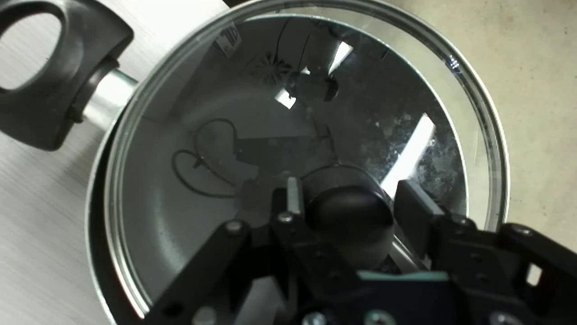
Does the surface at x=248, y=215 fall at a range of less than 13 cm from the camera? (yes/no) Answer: No
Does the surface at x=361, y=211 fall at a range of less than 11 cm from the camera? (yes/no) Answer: No
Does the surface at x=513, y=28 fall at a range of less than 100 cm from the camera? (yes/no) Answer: No
